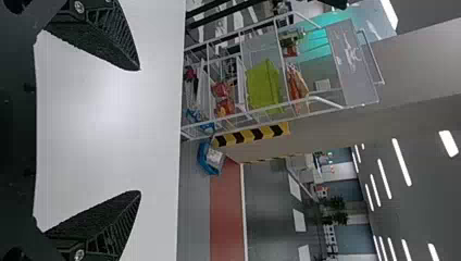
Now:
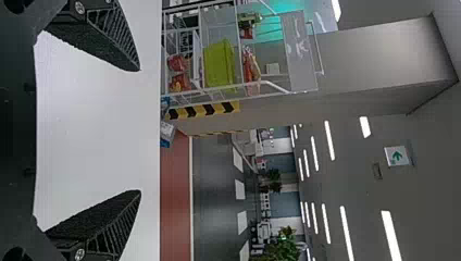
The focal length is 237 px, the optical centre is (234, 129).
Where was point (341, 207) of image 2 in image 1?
[430, 244]
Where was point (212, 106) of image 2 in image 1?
[260, 129]
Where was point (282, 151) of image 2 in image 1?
[344, 177]
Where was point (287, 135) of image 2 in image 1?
[349, 159]
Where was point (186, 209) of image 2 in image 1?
[239, 242]
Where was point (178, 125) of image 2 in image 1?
[226, 151]
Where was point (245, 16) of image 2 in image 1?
[286, 34]
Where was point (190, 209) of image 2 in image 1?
[244, 242]
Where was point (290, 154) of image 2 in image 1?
[355, 181]
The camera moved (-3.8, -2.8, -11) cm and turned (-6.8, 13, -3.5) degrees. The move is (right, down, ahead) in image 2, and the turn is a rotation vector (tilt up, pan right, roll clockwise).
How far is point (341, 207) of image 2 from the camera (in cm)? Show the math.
Same point in image 1: (430, 244)
Lens distortion: small
Corrected for the turn = (430, 244) rotated by (6.8, -13, 3.5) degrees = (341, 207)
Parallax in x = 341 − 341 = 0 px, too small to triangulate
Estimated depth ≈ 566.6 cm
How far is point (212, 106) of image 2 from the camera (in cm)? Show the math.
Same point in image 1: (260, 129)
Lens distortion: small
Corrected for the turn = (260, 129) rotated by (6.8, -13, 3.5) degrees = (207, 101)
Parallax in x = 207 − 212 = -5 px, too small to triangulate
Estimated depth ≈ 237.9 cm
